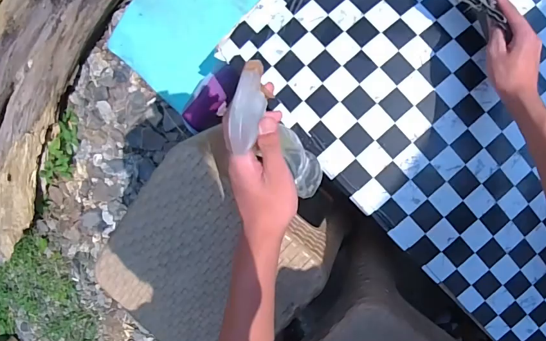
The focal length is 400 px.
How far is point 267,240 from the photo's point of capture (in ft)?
1.256

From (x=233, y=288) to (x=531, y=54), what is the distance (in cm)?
42.5

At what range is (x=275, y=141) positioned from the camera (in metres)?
0.382

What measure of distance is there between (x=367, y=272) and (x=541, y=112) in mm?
360

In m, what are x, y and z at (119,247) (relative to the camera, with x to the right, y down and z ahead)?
(-0.234, 0.104, 0.552)

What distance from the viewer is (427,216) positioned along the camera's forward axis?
0.542m

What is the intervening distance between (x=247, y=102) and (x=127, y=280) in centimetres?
35.3

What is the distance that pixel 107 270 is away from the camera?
557 millimetres

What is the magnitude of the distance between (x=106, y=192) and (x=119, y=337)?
1.570ft

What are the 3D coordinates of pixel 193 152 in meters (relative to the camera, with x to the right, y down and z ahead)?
(-0.106, -0.025, 0.520)

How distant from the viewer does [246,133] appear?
0.367 m

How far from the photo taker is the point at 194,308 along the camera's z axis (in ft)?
1.801

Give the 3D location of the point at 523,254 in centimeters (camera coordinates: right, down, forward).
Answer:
(38.0, 12.8, 51.0)

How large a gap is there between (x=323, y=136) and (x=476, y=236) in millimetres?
275

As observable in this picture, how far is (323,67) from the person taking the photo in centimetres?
56.2

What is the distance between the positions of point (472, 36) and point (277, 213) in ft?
1.280

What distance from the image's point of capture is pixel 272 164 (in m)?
0.387

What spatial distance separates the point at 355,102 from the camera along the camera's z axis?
0.549m
